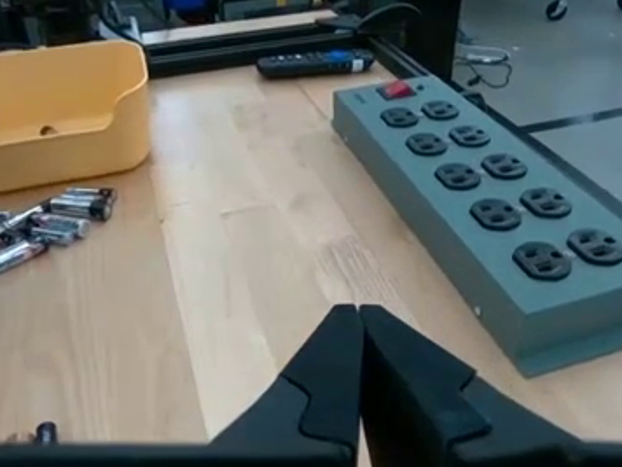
Operator: What about the black-and-copper battery at 67,205, within 20 cm of the jaw tips? True or false?
Robot: False
Operator: how far ahead of the gripper tips is the grey power strip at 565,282 along its axis
Tell me briefly.
Robot: Close to 19.3 cm.
Operator: left/right distance from the fingertips to the grey power strip
Tell me briefly.
Robot: Maybe 13.7 cm right.
